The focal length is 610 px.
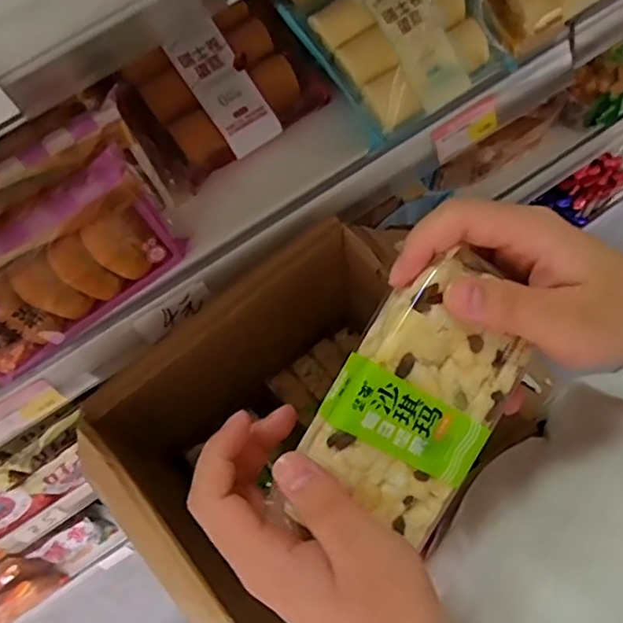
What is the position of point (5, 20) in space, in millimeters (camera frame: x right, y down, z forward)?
(-119, -114, 262)

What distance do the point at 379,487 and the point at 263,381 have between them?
1.451 ft

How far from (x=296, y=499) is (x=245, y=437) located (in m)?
0.042

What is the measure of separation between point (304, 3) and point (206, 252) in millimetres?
222

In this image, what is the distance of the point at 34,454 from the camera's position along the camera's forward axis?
2.575ft

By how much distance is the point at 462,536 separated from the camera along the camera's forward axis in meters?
0.368

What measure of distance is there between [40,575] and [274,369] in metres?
0.854

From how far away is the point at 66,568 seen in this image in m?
1.274

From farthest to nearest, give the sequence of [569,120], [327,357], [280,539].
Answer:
1. [569,120]
2. [327,357]
3. [280,539]

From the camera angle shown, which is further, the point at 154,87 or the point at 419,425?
the point at 154,87

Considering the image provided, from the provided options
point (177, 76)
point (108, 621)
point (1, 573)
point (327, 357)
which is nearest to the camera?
point (177, 76)

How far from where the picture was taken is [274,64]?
0.540 m

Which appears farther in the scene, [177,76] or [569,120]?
[569,120]

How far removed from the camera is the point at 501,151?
88.8 cm

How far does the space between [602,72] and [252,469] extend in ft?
2.980

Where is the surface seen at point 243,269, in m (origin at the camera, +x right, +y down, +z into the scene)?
(-0.058, -0.036, 0.553)

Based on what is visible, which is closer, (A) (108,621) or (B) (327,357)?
(B) (327,357)

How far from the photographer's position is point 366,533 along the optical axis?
0.256 metres

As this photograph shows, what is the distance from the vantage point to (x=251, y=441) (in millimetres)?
307

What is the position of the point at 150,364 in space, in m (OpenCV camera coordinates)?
(-0.129, 0.045, 0.510)

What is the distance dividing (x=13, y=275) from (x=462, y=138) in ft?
1.307

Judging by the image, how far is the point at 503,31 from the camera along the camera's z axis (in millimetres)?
529

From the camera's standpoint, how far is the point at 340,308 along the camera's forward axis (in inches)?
27.52
